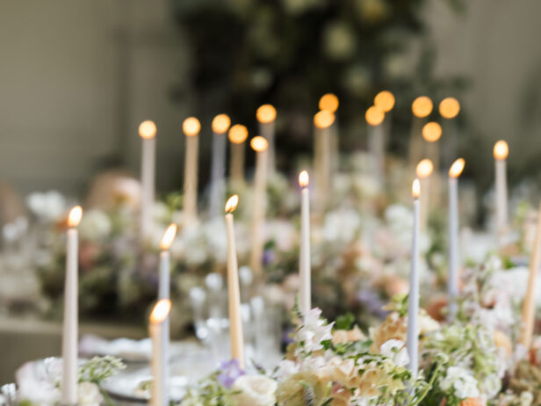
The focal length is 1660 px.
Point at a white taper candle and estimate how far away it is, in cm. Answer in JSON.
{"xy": [305, 247], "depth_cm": 221.7}
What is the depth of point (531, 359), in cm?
258.9
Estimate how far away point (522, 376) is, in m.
2.56
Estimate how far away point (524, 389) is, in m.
2.55
